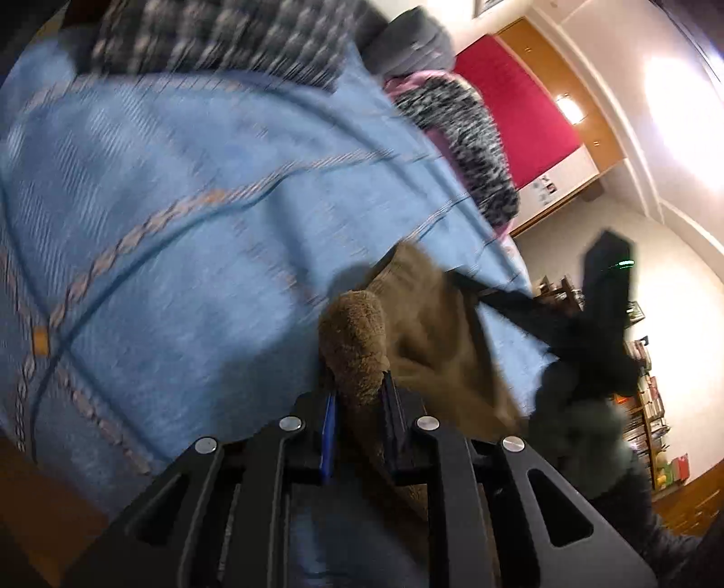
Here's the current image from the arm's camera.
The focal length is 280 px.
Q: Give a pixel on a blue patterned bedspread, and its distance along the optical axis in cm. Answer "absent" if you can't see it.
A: [181, 226], 11.3 centimeters
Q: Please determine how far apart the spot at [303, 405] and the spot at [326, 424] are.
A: 1.3 centimeters
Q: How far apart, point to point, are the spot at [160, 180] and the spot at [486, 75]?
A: 378.2 centimeters
